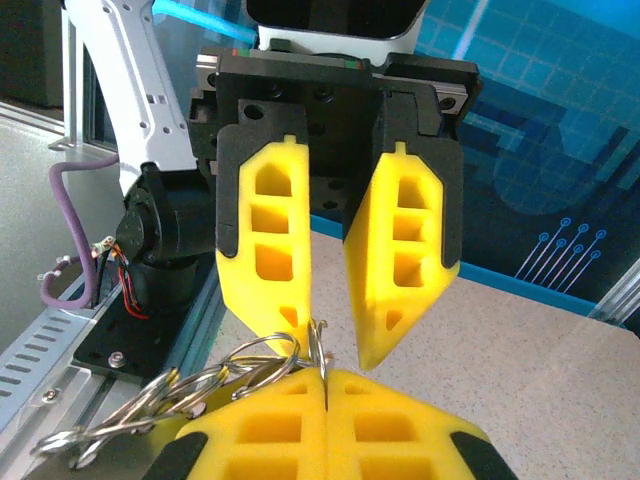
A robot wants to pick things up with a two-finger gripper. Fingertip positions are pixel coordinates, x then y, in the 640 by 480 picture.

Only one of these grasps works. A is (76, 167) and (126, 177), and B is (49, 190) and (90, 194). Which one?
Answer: B

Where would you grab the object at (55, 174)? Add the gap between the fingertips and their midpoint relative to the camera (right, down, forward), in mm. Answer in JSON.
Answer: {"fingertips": [[35, 182], [109, 192]], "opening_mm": 50, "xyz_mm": [-192, -44, 301]}

